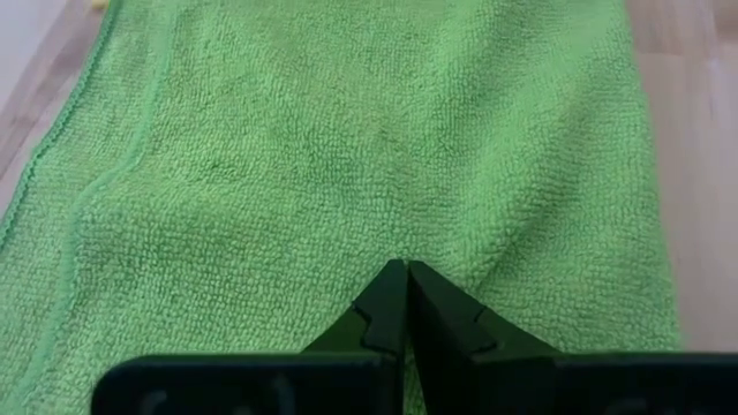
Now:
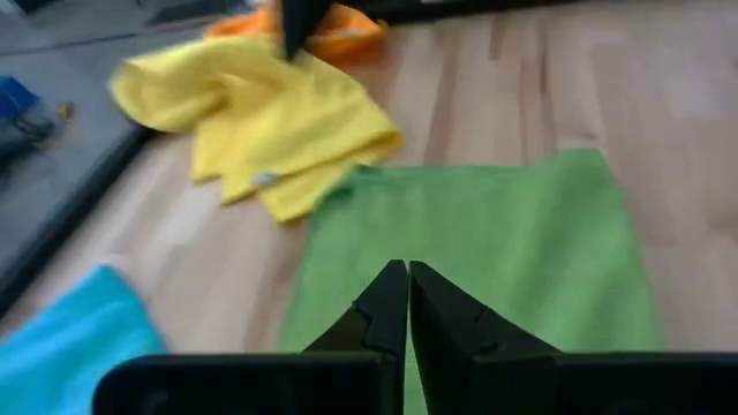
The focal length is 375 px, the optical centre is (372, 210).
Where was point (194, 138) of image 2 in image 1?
out of view
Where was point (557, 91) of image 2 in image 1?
out of view
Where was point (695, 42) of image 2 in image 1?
out of view
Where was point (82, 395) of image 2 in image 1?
out of view
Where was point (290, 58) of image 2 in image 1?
moved
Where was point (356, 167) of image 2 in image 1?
out of view
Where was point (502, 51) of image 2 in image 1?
out of view
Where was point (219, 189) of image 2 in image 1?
out of view
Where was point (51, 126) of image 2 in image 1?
out of view
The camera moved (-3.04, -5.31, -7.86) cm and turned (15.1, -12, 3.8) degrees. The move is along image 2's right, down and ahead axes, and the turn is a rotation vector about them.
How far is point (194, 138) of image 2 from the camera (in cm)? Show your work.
In image 1: out of view, so can't triangulate
Estimated depth ≈ 40.2 cm
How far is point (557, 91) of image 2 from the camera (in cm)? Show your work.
In image 1: out of view, so can't triangulate
Estimated depth ≈ 31.0 cm
